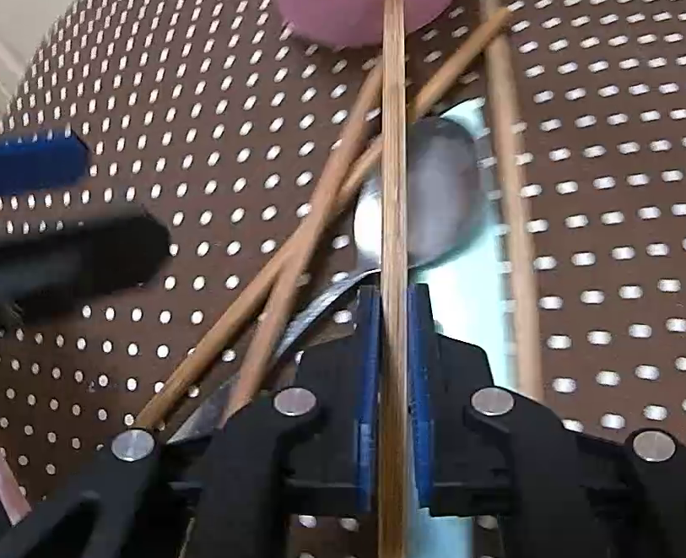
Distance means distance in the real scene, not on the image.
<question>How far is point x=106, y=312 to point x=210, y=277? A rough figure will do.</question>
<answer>4 centimetres.</answer>
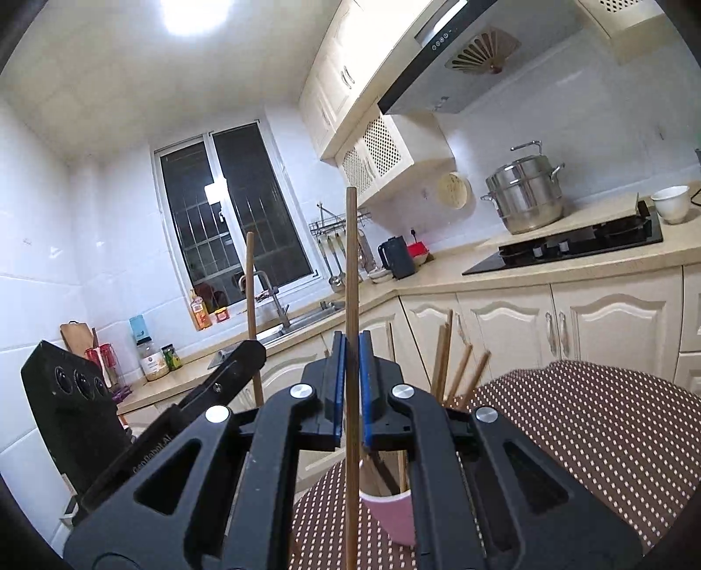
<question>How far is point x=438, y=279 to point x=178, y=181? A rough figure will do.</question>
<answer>184 centimetres.</answer>
